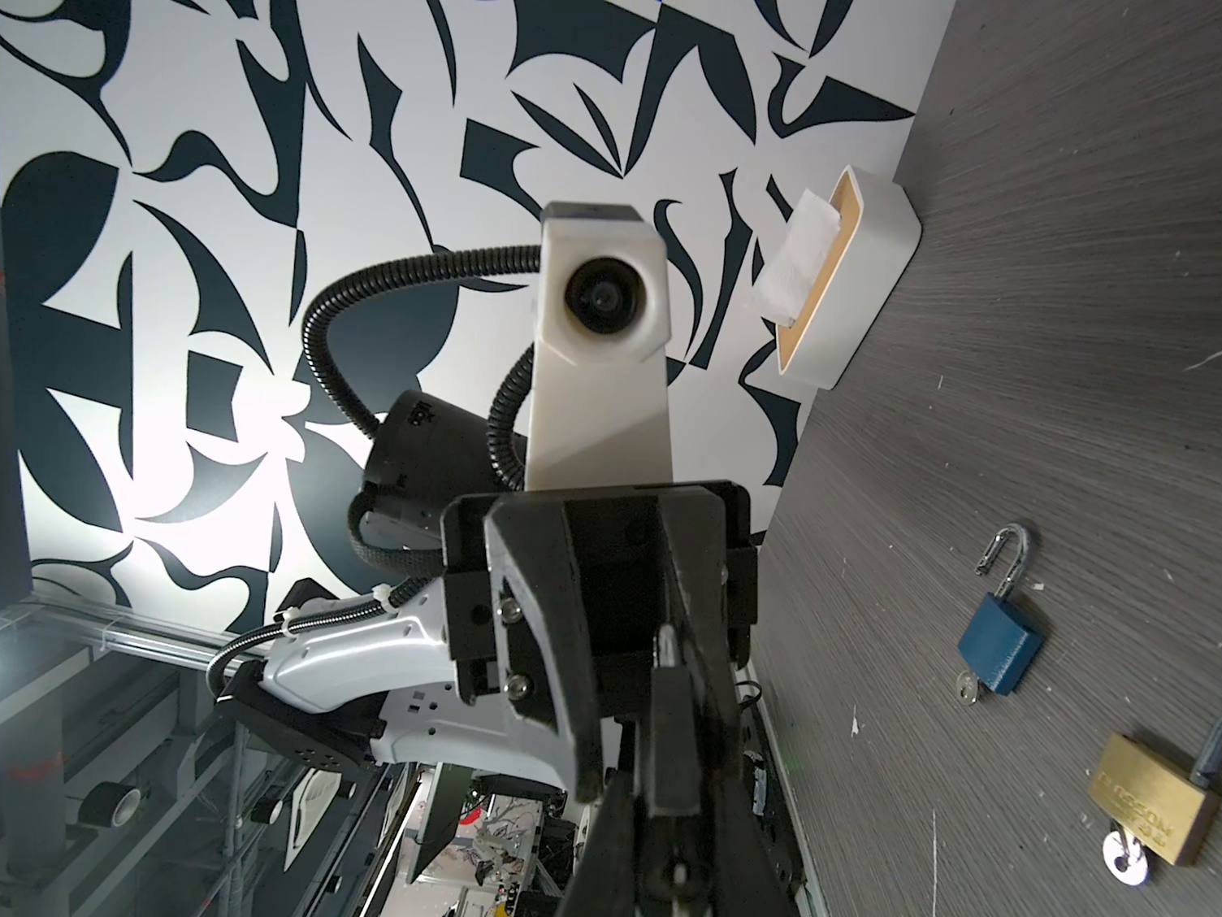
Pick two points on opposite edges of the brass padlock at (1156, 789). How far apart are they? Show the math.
Real size ≈ 2.7 cm
Opposite edges: (1129, 828), (1174, 765)
Size in the image = √((1174 - 1129)² + (828 - 765)²) = 77 px
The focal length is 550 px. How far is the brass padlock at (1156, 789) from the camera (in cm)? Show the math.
Depth = focal length × real size / size in the image = 550 × 2.7 / 77 = 19.3 cm
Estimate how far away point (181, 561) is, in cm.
73.5
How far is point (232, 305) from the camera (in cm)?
64.3
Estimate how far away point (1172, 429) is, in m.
0.231
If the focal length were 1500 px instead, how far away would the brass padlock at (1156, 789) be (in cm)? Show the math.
Depth = focal length × real size / size in the image = 1500 × 2.7 / 77 = 52.6 cm
